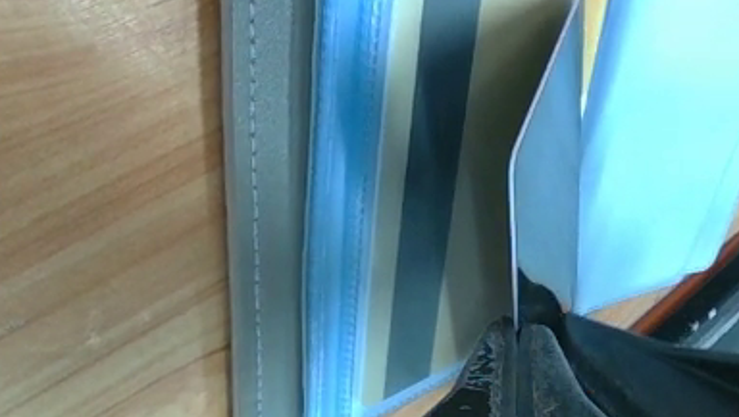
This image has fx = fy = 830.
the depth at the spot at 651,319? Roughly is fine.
277 millimetres
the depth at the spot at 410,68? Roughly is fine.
139 millimetres
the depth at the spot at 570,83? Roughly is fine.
162 millimetres
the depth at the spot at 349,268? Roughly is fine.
152 millimetres
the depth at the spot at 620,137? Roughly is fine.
181 millimetres
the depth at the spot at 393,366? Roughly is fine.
170 millimetres
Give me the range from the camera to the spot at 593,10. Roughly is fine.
160 millimetres
